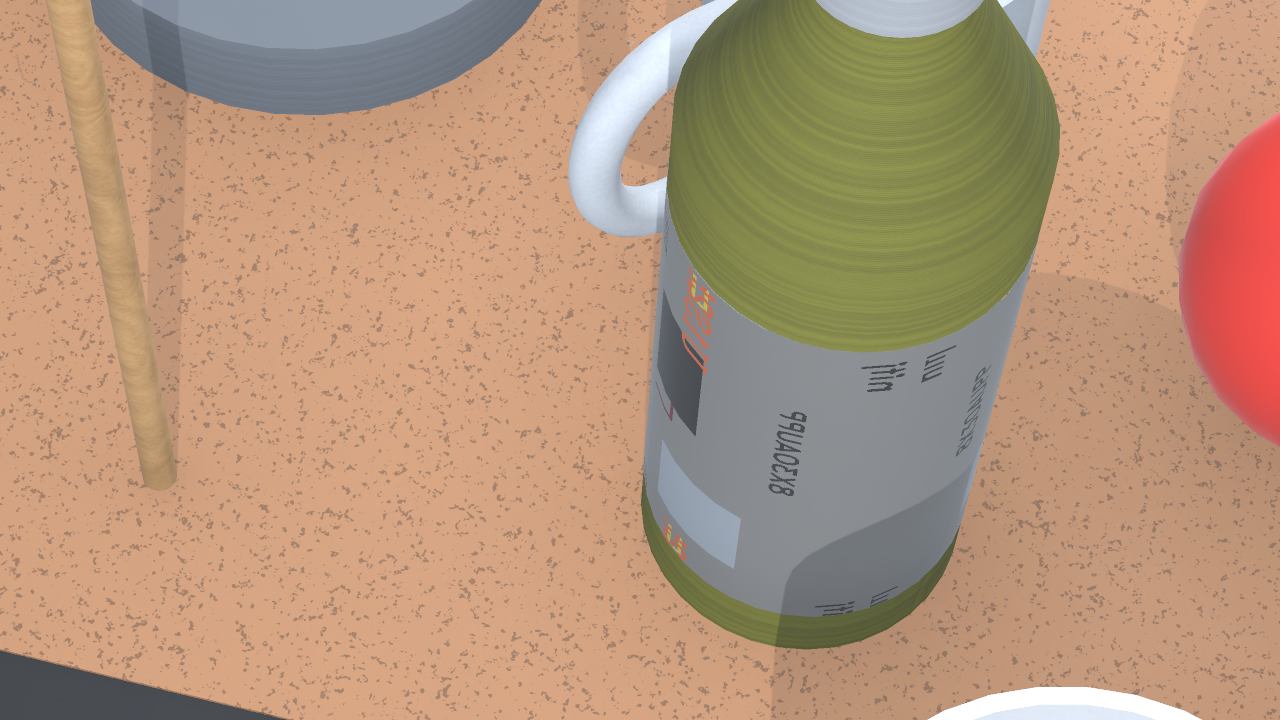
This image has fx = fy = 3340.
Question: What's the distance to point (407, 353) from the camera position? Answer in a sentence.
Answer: The depth is 66.5 cm.

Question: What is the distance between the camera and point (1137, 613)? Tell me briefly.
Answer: Depth: 64.3 cm.

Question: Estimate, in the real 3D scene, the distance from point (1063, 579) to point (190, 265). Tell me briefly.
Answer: Estimated: 18.5 cm.

